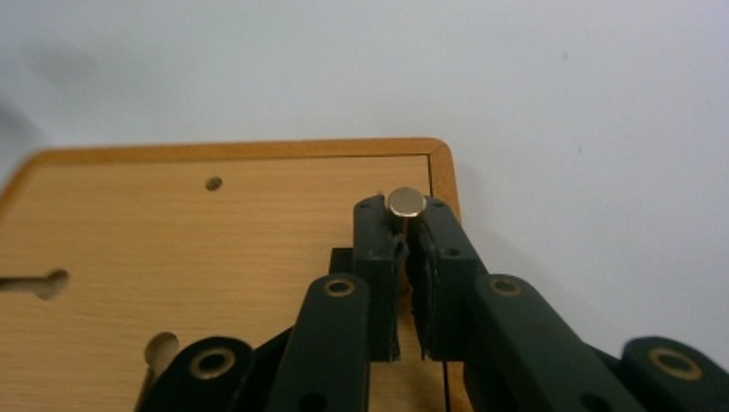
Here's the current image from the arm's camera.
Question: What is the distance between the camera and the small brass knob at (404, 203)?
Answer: 8.8 cm.

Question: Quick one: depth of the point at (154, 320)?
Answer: 9.1 cm.

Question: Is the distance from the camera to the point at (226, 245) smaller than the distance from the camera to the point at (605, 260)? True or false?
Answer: True.

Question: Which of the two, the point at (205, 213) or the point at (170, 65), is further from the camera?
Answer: The point at (170, 65).

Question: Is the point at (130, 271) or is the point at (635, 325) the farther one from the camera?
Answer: The point at (635, 325).

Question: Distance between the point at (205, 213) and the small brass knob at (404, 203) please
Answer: 5.9 cm.

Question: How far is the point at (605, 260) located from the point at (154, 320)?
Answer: 14.7 cm.

